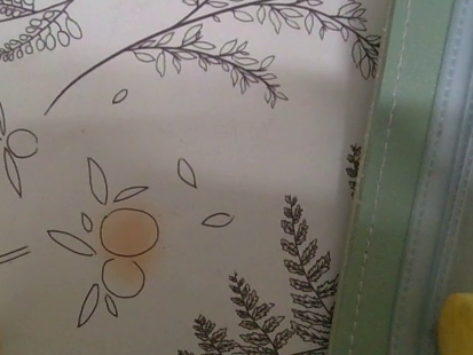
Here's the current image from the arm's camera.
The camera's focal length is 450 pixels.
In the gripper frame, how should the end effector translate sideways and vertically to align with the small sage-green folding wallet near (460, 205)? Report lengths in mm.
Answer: 52 millimeters to the right, 21 millimeters up
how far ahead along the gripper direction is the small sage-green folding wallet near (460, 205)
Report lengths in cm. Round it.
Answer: 1 centimeter
